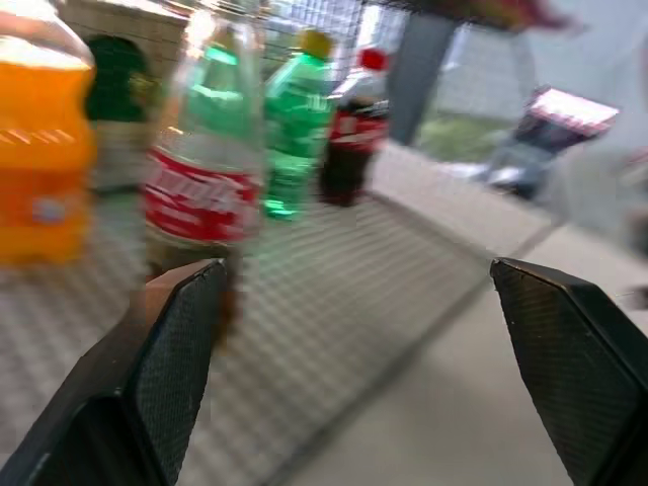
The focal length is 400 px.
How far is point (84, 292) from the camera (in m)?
0.226
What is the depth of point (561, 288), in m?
0.075
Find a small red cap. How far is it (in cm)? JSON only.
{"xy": [372, 58], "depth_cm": 38.1}
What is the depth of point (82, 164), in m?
0.209
